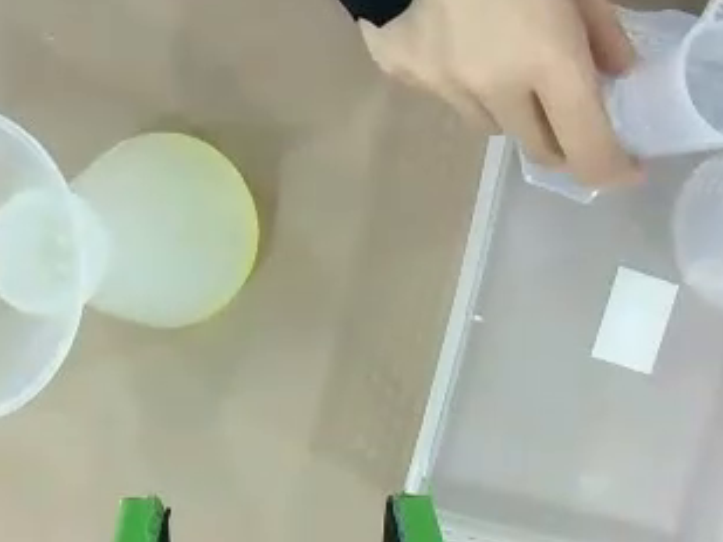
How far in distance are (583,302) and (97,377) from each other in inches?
10.81

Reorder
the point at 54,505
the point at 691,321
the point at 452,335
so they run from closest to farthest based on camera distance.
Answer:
the point at 452,335
the point at 691,321
the point at 54,505

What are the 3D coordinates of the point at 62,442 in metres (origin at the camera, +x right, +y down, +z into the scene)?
(-0.176, 0.101, 0.468)

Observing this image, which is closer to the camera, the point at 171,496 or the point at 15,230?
the point at 15,230

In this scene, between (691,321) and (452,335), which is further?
(691,321)

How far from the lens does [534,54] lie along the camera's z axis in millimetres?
275

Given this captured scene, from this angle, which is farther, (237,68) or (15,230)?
(237,68)

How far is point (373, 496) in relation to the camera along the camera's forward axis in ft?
1.501

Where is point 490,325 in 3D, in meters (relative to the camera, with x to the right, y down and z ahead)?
(0.069, 0.028, 0.445)

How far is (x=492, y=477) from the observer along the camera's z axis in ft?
1.483

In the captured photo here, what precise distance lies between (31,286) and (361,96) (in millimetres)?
214

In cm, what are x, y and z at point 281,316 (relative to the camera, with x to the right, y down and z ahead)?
(-4.3, 2.4, 45.2)

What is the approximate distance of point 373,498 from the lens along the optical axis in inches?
18.02

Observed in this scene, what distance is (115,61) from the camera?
1.459 feet

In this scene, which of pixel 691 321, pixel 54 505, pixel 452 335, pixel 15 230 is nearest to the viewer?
pixel 15 230

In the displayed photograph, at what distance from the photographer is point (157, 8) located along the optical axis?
1.444ft

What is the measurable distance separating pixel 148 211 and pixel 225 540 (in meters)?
0.195

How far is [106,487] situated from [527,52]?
1.139 ft

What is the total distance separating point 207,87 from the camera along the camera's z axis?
443 millimetres

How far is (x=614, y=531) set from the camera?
450 mm

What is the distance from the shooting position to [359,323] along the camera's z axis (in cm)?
44.9

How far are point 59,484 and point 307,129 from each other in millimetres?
256

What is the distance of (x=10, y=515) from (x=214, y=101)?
28.2 cm
